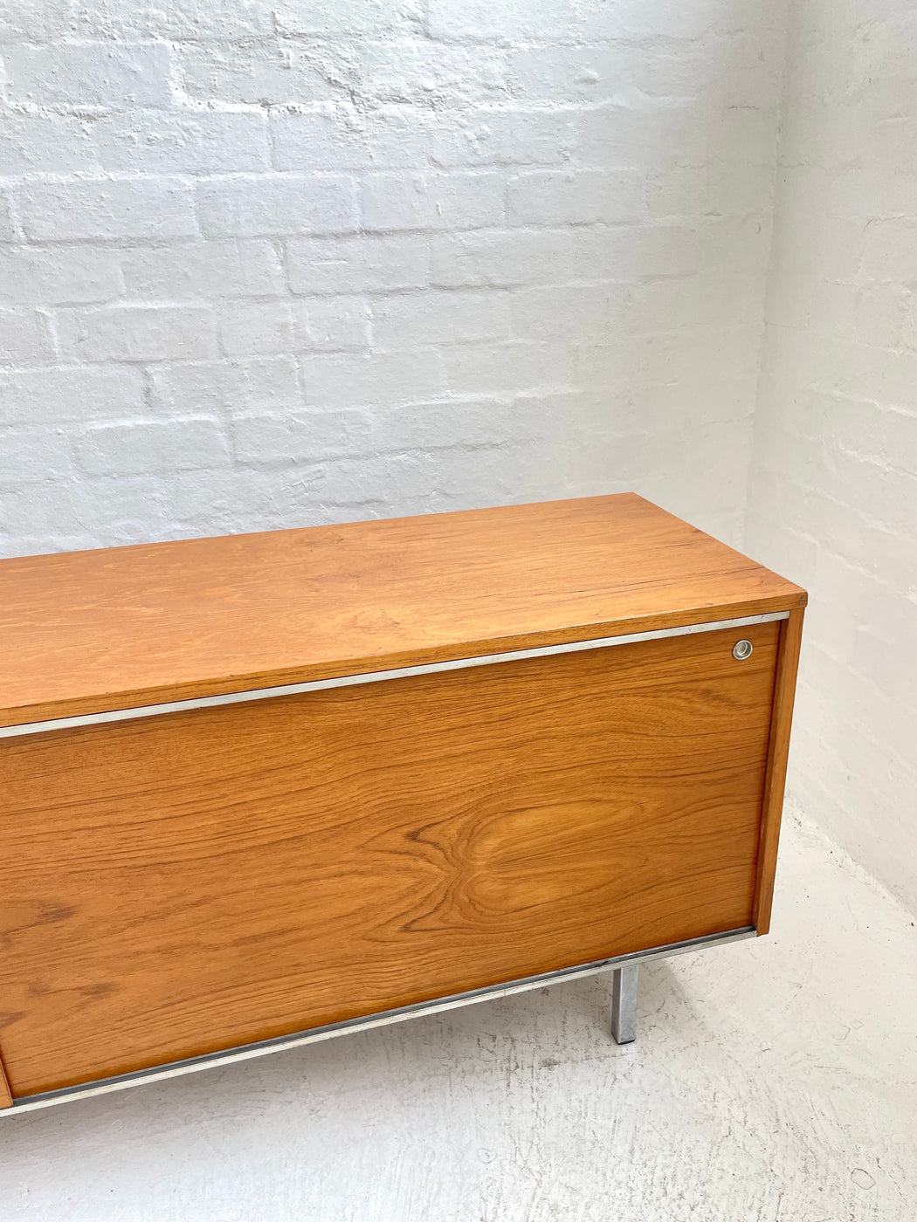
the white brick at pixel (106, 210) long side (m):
0.2
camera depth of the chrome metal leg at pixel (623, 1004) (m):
2.0
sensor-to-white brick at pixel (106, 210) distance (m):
2.1
